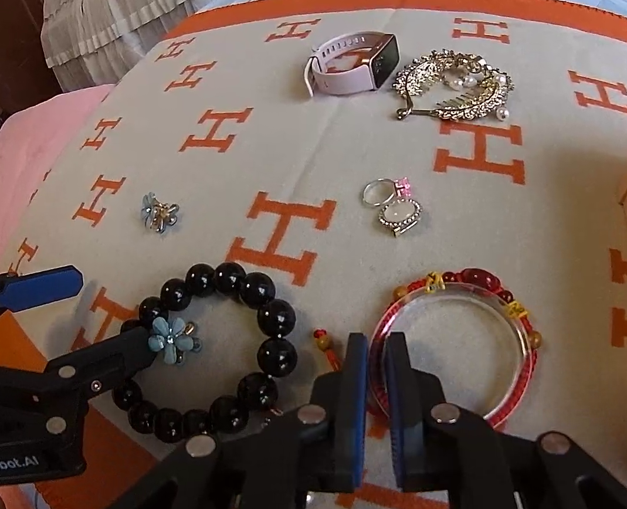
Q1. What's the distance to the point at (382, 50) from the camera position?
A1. It's about 19.6 centimeters away.

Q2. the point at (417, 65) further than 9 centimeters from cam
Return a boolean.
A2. true

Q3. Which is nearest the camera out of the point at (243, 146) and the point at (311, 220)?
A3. the point at (311, 220)

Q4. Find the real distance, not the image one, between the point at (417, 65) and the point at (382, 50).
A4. The distance is about 2.7 centimeters.

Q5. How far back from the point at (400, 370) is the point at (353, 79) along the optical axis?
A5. Estimated 10.6 centimeters.

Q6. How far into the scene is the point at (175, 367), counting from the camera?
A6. Close to 15.0 centimeters.

